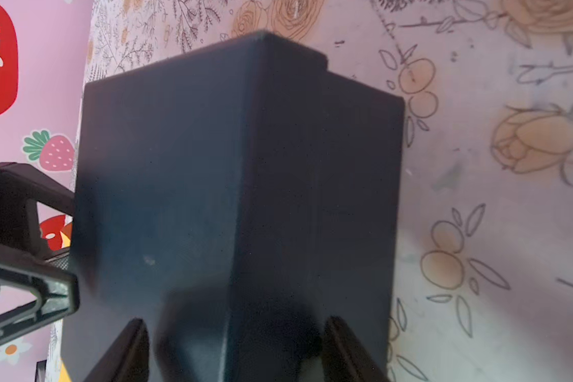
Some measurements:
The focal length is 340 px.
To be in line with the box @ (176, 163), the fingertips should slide 1.6 centimeters to the left.
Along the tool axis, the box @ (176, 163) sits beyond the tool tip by 2.5 centimeters.
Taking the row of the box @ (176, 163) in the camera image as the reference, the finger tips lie below it.
